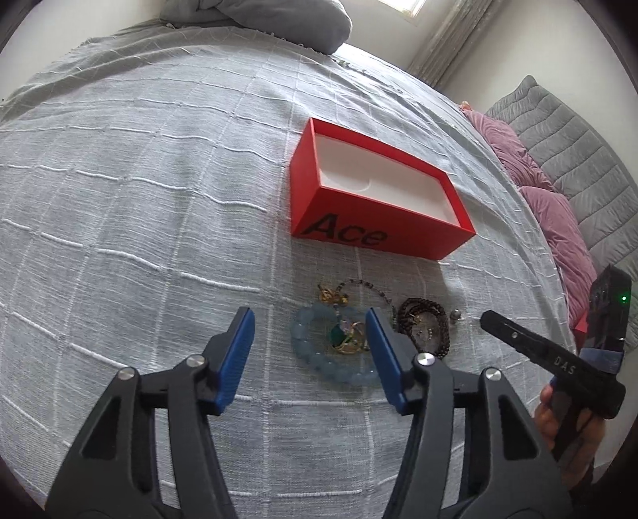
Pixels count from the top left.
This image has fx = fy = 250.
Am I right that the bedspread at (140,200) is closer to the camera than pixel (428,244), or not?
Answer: Yes
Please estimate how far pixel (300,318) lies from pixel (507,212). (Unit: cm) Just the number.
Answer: 60.5
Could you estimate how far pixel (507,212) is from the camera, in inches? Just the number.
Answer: 18.2
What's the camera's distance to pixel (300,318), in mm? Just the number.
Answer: 163
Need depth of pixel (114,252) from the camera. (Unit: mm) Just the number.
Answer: 132
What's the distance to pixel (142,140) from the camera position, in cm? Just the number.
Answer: 18.5
